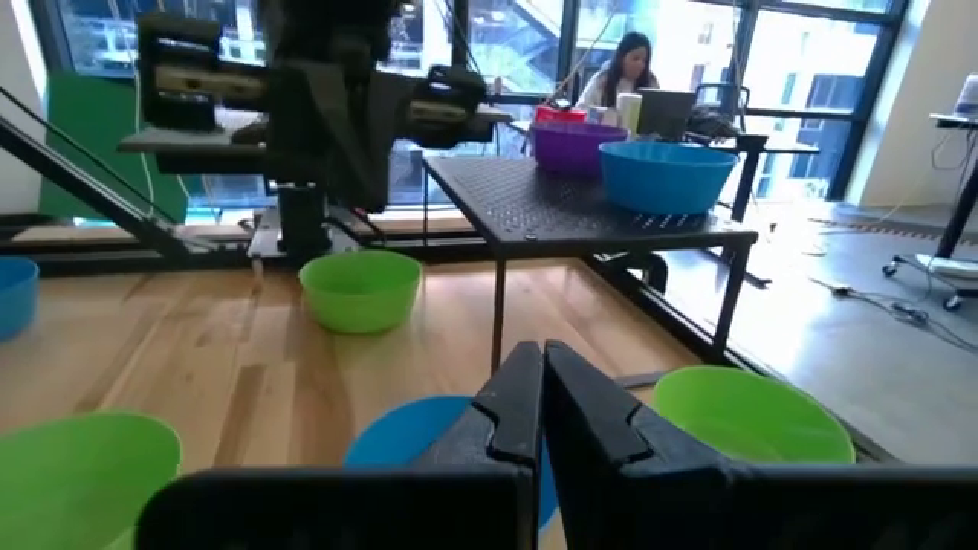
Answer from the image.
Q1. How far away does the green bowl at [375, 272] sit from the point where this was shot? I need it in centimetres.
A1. 55.2 cm

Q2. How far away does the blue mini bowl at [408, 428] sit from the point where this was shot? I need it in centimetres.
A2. 31.1 cm

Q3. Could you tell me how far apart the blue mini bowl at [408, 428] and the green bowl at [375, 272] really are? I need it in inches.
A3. 10.7 in

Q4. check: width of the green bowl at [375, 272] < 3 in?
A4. no

